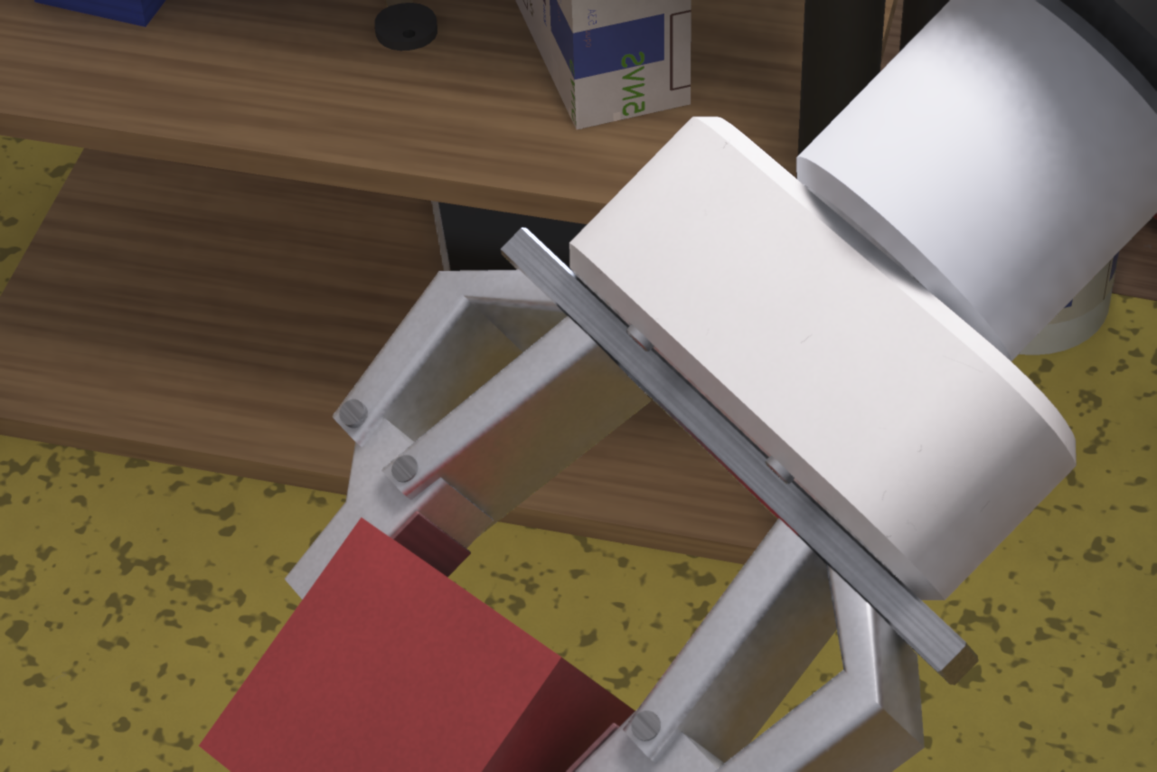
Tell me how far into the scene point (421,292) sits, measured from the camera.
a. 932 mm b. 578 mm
a
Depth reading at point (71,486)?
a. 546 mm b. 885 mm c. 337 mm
b
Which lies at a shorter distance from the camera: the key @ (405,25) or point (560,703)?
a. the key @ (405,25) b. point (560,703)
b
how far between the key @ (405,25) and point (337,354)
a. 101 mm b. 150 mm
b
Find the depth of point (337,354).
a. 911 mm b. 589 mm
a
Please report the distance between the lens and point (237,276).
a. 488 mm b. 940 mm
b
